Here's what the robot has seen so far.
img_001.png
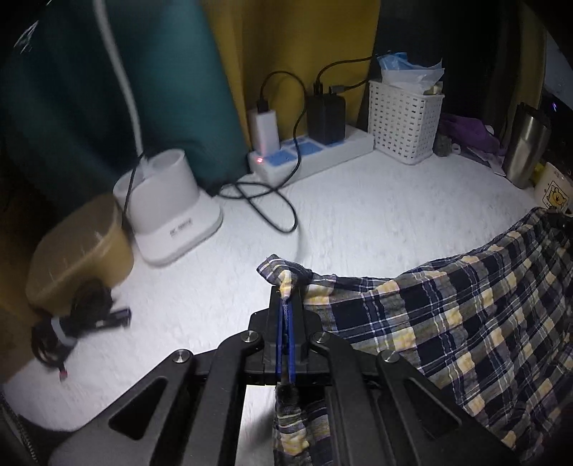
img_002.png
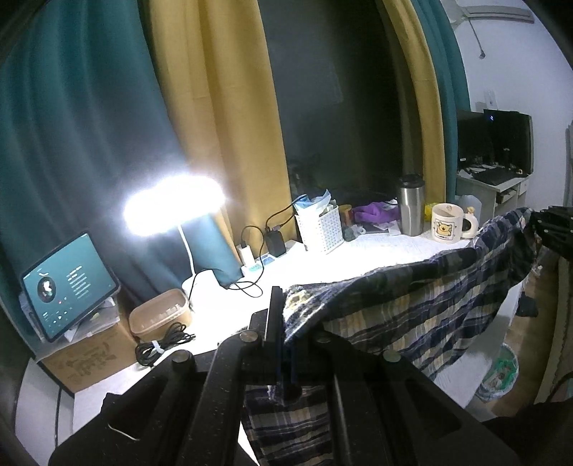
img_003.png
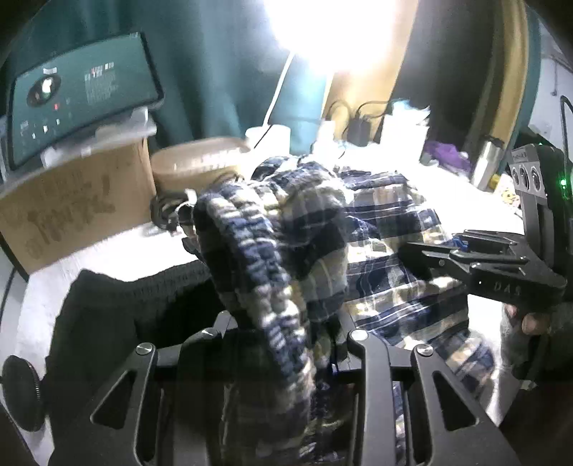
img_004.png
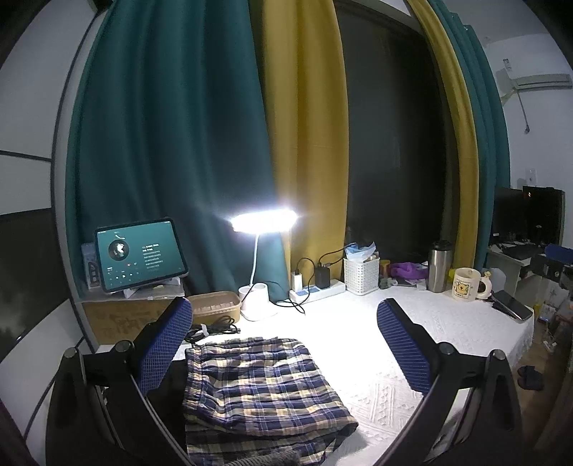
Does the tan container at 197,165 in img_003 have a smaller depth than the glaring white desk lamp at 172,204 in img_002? yes
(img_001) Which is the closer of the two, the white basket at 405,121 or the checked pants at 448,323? the checked pants
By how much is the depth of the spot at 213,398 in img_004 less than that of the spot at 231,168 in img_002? 259 mm
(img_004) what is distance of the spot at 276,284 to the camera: approx. 675 mm
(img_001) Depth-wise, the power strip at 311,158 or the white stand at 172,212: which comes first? the white stand
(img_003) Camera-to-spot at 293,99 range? approx. 341 mm
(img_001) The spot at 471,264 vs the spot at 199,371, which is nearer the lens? the spot at 199,371
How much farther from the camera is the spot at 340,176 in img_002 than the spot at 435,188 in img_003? 354 mm
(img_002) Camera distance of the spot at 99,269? approx. 358 mm
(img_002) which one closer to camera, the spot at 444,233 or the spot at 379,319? the spot at 379,319
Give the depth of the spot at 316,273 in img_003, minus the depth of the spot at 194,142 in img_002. -302 mm
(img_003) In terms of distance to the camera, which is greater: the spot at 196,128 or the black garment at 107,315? the spot at 196,128
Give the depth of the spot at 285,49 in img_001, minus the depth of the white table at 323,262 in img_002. -390 mm
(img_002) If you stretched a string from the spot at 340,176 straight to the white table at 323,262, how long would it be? approx. 358 mm
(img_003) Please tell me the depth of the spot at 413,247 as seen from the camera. approx. 148 mm
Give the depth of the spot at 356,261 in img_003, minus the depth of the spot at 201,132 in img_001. -54 mm
